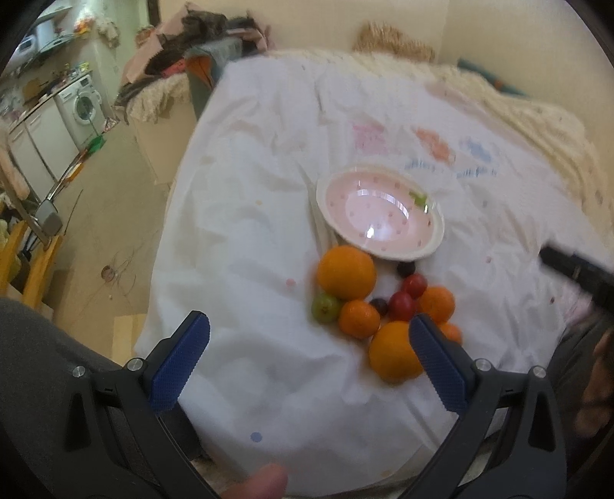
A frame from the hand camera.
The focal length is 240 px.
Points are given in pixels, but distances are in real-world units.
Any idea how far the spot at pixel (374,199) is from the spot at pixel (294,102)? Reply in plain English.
roughly 14.1 in
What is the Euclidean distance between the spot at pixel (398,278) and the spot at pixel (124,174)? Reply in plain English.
It's about 65.8 in.
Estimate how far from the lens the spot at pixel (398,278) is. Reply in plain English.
Approximately 11.0 in.
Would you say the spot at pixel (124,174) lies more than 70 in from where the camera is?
no
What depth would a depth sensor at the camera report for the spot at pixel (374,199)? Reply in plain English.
Somewhere near 14.4 in.
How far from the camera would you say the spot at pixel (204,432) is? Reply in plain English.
Its depth is about 6.1 in.
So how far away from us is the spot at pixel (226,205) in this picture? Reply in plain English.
12.2 in from the camera.
